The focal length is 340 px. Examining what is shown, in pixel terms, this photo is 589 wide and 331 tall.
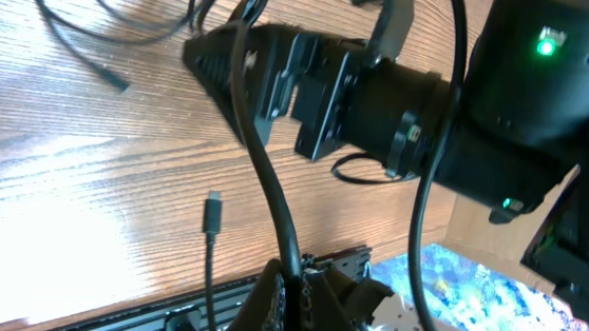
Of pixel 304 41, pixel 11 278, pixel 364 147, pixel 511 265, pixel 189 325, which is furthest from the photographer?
pixel 511 265

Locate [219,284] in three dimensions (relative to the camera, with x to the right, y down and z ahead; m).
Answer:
(-0.106, 0.167, 0.487)

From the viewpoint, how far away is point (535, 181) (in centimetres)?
15.7

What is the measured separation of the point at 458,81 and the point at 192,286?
0.415 meters

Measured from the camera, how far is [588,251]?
0.456ft

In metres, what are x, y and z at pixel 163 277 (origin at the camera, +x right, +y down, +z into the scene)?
(-0.162, 0.139, 0.427)

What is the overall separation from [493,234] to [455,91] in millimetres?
889

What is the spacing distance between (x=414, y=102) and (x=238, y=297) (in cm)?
41.3

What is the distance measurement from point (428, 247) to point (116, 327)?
0.881m

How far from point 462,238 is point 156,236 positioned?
33.66 inches

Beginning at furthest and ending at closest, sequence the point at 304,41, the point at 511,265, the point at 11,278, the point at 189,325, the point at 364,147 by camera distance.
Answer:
the point at 511,265, the point at 189,325, the point at 11,278, the point at 364,147, the point at 304,41

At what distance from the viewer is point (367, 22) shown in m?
0.535

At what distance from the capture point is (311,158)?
0.189 m

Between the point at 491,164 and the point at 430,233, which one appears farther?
the point at 430,233

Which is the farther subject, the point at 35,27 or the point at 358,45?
the point at 35,27

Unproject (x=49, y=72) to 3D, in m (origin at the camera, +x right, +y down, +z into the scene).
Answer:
(-0.213, -0.081, 0.295)

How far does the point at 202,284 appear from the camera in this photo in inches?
18.45

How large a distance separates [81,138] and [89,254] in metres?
0.125

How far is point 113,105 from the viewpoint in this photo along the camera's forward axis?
336 mm

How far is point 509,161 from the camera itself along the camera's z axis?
0.162 m

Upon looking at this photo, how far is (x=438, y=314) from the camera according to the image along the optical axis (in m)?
1.033

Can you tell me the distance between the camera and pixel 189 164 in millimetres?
407

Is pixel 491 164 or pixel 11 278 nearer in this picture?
pixel 491 164
